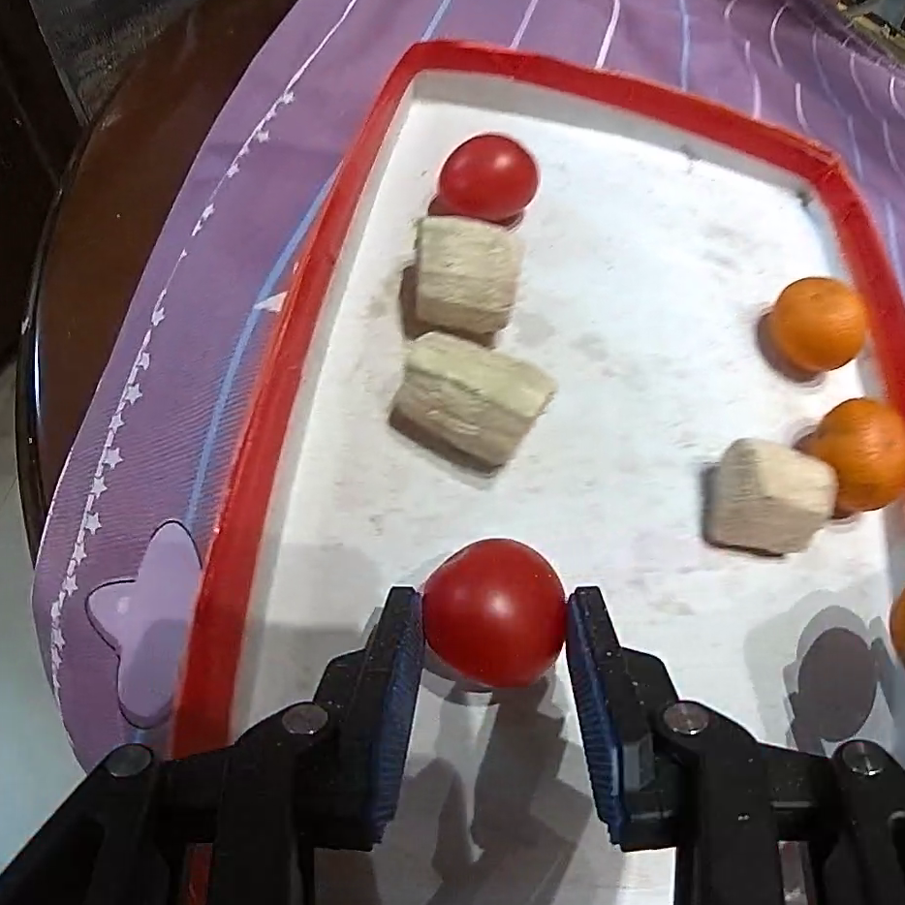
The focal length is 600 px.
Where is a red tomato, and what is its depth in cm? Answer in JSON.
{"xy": [494, 609], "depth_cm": 11.1}
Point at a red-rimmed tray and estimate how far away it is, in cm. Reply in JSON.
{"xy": [872, 256], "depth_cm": 20.0}
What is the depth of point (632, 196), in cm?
21.7
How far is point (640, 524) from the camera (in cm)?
16.0
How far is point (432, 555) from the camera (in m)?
0.148
